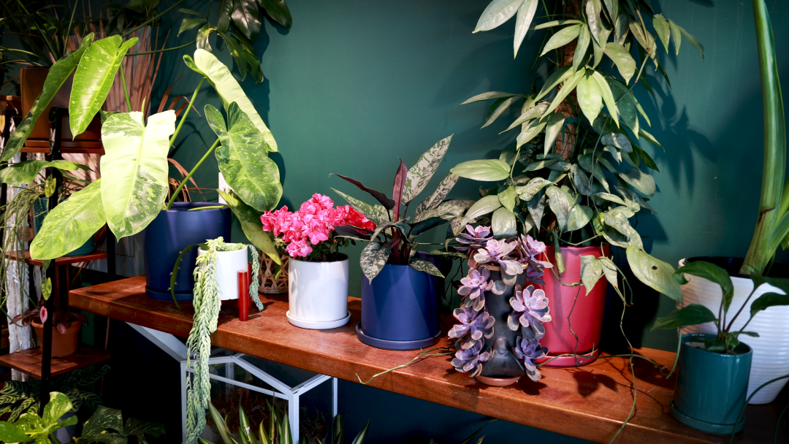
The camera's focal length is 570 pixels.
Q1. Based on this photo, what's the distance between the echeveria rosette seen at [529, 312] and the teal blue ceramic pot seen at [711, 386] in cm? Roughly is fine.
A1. 30

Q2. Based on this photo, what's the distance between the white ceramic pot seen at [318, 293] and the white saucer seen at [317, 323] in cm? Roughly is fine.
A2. 7

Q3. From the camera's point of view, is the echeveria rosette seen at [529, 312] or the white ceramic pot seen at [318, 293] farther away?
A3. white ceramic pot

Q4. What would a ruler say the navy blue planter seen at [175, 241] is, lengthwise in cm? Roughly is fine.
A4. 28

